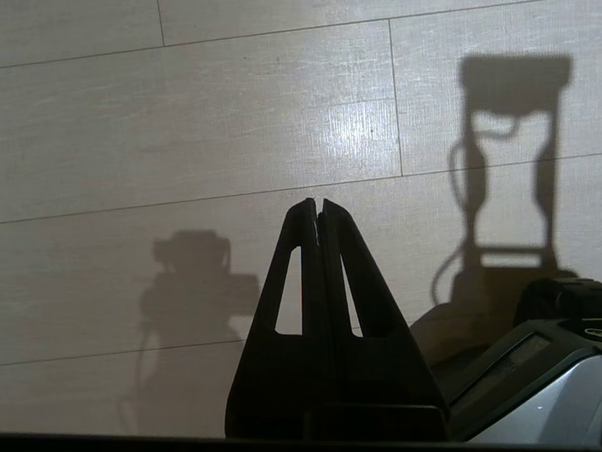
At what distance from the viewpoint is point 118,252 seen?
1.763 ft

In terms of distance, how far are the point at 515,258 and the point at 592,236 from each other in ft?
0.343

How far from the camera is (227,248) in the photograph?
21.34 inches

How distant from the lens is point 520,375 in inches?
13.23

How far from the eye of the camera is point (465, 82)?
1.731 feet

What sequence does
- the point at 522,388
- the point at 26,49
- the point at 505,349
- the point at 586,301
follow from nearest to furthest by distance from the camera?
1. the point at 522,388
2. the point at 505,349
3. the point at 586,301
4. the point at 26,49

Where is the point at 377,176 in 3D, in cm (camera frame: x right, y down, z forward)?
(9.9, -6.5, 53.9)

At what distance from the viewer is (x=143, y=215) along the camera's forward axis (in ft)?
1.749

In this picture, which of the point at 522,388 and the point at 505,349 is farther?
the point at 505,349

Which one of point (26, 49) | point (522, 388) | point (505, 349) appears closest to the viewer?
point (522, 388)

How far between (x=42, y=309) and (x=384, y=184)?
0.496 metres

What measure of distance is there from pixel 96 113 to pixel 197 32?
0.545 feet

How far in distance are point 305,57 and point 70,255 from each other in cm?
40.7

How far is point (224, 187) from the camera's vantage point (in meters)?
0.533

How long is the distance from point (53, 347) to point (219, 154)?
35.8 centimetres

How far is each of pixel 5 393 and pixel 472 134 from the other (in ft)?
2.428

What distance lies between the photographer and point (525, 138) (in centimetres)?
53.9

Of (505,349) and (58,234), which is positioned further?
(58,234)

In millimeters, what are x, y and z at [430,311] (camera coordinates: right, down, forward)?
(175, 115, 561)

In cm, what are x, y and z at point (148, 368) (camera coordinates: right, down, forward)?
(-21.3, 19.9, 55.7)

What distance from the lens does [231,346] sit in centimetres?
55.6

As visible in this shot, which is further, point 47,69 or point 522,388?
point 47,69

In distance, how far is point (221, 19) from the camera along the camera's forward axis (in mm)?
506
